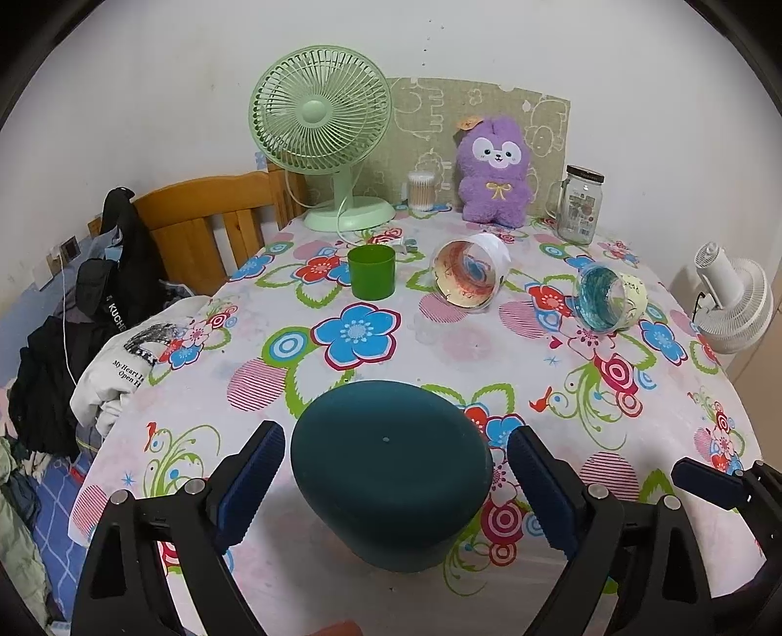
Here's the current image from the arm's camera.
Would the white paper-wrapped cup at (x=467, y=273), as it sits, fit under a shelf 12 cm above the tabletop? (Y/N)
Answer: Y
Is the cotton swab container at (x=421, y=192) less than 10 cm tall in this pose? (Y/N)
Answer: Y
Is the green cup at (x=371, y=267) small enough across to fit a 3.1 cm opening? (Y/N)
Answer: N
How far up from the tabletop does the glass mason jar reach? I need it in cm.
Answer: Its top is 12.8 cm up.
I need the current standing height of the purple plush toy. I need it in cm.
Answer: Its top is 18.5 cm up.
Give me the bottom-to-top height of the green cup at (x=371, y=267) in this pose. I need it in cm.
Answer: It's 4.3 cm tall.
